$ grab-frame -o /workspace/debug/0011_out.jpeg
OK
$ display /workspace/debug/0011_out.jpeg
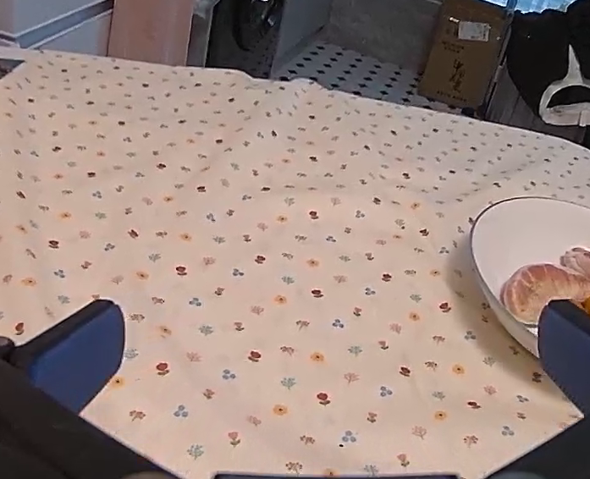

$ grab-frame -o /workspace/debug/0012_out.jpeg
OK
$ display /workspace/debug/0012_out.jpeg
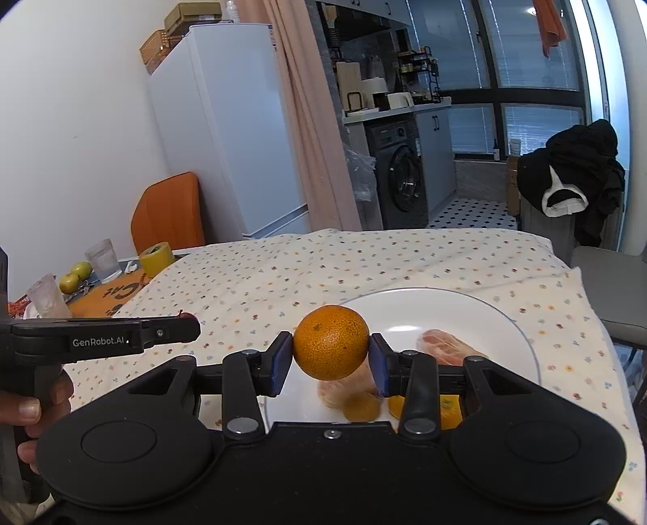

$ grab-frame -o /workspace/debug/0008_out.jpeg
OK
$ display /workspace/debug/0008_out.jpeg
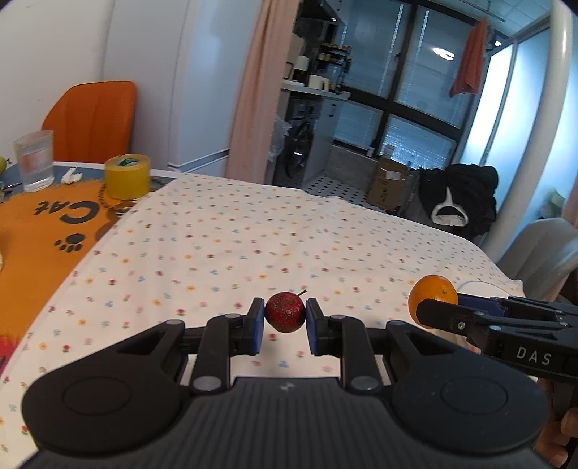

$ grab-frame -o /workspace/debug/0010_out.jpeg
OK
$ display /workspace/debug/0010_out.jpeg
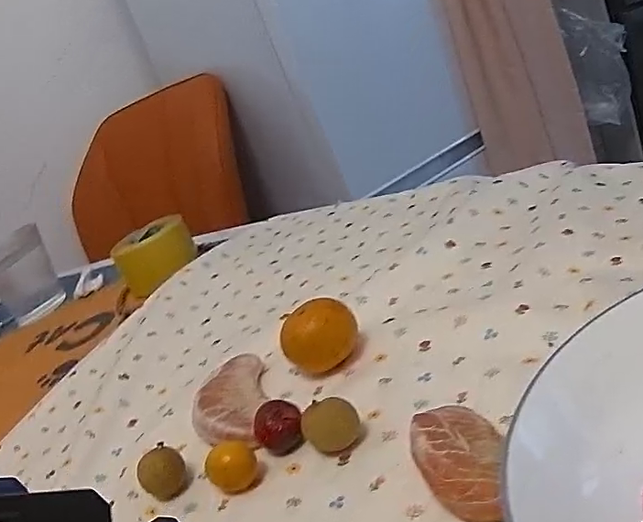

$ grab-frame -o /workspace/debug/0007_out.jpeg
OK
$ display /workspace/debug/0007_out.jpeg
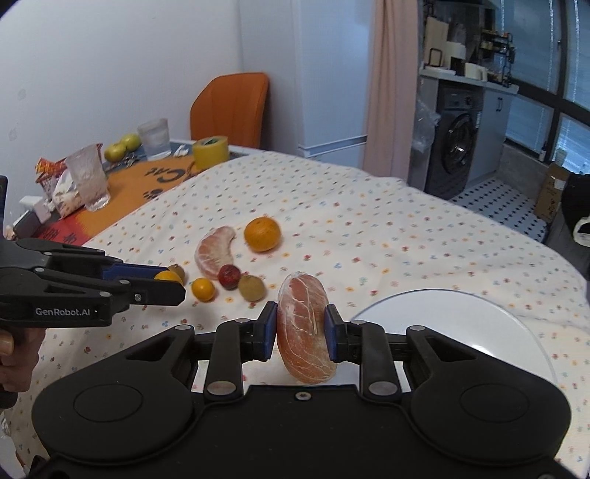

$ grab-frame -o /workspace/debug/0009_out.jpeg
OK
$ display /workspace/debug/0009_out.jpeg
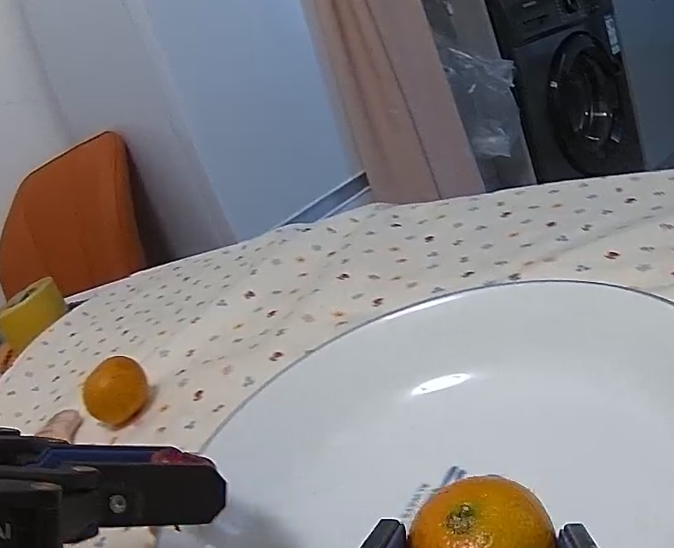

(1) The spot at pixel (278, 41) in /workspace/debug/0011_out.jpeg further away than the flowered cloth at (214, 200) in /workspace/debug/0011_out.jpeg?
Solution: Yep
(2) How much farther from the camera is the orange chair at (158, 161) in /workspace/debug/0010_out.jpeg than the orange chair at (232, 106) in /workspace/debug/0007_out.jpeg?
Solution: 267 millimetres
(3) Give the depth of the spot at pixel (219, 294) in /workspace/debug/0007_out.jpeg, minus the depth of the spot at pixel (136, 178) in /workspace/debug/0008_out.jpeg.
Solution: -80 millimetres
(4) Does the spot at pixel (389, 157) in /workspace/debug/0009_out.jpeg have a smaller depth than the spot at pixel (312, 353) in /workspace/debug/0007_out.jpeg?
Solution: Nope
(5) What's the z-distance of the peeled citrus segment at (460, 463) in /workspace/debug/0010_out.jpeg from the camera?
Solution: About 243 millimetres
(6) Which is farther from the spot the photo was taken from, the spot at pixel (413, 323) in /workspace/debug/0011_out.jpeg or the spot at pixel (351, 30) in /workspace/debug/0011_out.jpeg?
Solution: The spot at pixel (351, 30) in /workspace/debug/0011_out.jpeg
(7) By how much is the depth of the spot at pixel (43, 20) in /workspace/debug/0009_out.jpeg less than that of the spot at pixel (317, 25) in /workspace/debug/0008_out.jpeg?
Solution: 812 millimetres
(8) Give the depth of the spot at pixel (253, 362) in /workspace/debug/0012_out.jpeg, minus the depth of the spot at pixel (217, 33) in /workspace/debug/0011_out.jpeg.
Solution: -1711 millimetres
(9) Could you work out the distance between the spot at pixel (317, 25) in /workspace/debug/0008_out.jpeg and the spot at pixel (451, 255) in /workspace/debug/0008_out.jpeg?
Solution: About 2800 millimetres
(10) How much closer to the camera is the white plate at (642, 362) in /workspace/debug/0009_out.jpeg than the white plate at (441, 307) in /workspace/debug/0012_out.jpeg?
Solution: 54 millimetres
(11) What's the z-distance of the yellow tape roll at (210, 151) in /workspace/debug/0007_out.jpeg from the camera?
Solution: About 529 millimetres
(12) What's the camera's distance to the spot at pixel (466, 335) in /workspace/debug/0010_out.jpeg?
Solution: About 358 millimetres
